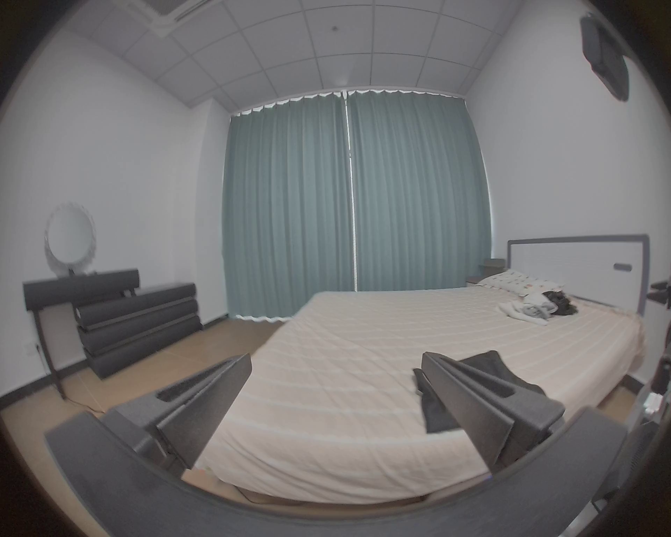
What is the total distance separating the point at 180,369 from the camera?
3.278 ft

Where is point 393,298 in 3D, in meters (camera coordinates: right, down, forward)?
(0.451, 0.231, 1.348)

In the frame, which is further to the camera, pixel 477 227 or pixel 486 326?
pixel 477 227

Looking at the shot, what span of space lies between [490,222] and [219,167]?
11.354 feet

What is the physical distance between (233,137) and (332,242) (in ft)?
6.75

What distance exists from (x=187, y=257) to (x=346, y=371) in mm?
2044

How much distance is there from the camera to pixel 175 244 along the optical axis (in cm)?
163.7

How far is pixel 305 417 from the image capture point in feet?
1.07

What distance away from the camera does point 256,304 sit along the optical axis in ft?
7.03

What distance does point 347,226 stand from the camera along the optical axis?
76.21 inches

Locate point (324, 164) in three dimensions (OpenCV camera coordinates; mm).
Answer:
(-118, -1181, 1893)

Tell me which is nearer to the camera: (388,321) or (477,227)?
(388,321)

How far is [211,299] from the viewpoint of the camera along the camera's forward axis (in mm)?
1883

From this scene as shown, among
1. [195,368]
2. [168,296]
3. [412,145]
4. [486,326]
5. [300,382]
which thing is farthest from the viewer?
[412,145]

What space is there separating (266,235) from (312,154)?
1.10 meters

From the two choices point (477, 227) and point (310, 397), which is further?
point (477, 227)

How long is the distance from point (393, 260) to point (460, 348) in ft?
4.71

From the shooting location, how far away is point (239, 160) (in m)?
1.99

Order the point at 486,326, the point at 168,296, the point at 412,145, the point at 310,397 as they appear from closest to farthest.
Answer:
the point at 310,397, the point at 486,326, the point at 168,296, the point at 412,145

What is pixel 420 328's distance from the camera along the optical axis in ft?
2.52

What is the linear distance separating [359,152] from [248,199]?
1.43 m

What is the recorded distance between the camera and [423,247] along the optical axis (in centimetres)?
187.0

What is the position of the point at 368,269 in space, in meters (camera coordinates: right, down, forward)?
(0.369, 0.007, 1.955)
